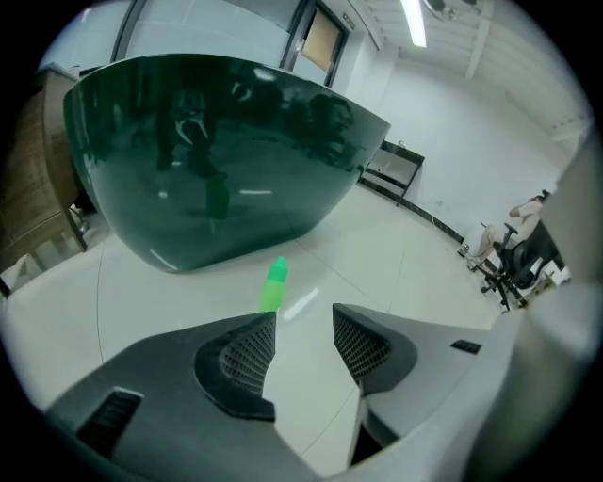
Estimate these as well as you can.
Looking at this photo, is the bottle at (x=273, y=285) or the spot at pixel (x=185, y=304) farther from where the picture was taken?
spot at pixel (x=185, y=304)
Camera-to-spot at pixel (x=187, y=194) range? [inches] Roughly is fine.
9
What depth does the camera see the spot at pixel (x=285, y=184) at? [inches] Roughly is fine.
14
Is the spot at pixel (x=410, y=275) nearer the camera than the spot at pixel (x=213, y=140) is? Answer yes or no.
no
